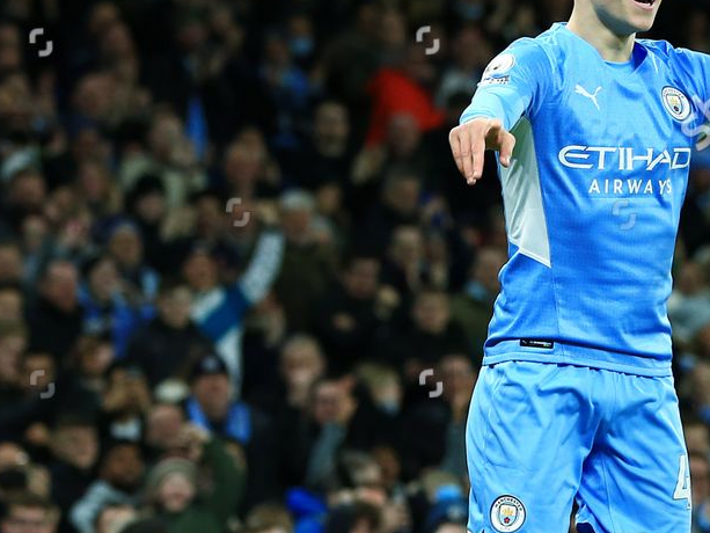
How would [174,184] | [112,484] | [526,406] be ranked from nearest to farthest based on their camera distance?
[526,406] → [112,484] → [174,184]

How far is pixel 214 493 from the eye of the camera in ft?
47.6

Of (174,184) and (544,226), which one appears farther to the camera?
(174,184)

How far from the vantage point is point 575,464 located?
7720 mm

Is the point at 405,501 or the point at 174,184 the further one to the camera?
the point at 174,184

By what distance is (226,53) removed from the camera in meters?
19.3

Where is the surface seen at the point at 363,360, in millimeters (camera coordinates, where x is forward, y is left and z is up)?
(16401, -51, -597)

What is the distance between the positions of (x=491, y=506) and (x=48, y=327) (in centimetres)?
829

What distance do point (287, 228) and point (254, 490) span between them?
101 inches

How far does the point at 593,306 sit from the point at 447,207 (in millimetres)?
11316

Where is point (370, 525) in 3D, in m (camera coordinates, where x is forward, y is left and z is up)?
(13.88, -0.08, -1.39)

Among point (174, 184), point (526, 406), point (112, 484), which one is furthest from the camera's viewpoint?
point (174, 184)

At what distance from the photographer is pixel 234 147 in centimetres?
1779

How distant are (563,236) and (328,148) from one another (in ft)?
35.9

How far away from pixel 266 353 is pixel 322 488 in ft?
4.79

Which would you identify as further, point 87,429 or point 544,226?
point 87,429

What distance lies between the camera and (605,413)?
778 cm

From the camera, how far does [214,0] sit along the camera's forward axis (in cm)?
1985

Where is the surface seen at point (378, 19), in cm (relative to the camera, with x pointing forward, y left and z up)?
(2025, -18, 192)

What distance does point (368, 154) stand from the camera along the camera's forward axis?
18.7 meters

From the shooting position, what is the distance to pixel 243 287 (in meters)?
16.6

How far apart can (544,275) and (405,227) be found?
32.5 ft

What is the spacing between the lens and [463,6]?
69.4 feet
